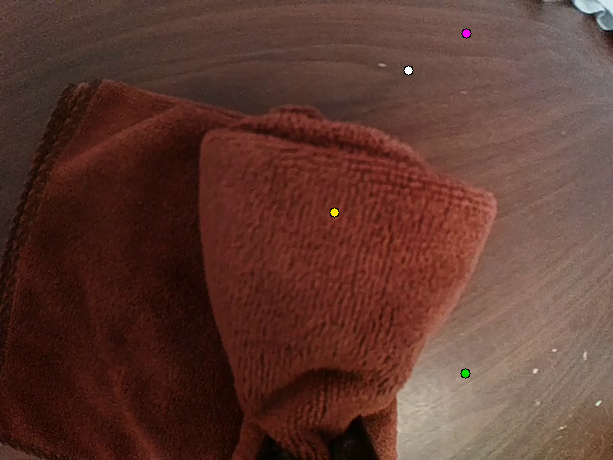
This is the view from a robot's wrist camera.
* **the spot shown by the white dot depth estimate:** 13.8 centimetres.
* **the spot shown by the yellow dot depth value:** 6.5 centimetres.
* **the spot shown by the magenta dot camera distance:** 15.3 centimetres.
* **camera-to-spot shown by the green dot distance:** 13.6 centimetres.
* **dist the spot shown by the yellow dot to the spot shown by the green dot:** 12.1 centimetres.
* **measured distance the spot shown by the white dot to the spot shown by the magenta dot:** 6.4 centimetres.
